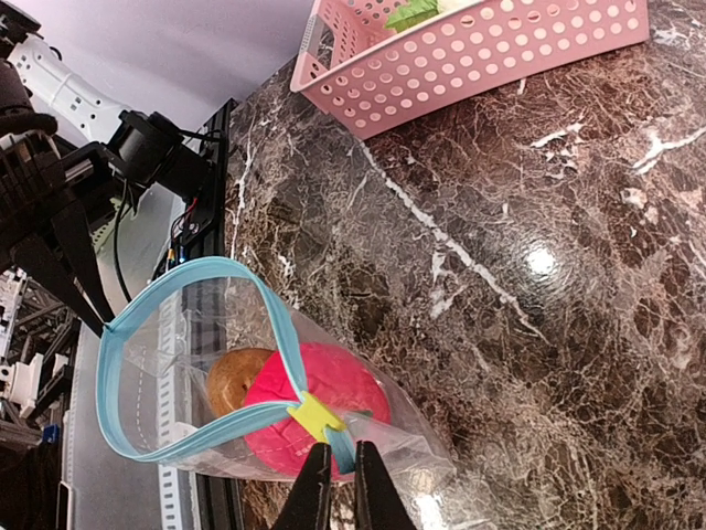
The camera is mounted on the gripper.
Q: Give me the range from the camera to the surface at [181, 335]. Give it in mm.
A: 182 mm.
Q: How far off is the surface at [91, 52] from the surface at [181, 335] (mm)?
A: 642 mm.
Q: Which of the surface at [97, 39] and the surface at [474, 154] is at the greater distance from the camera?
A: The surface at [97, 39].
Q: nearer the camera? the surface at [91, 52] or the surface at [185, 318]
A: The surface at [185, 318].
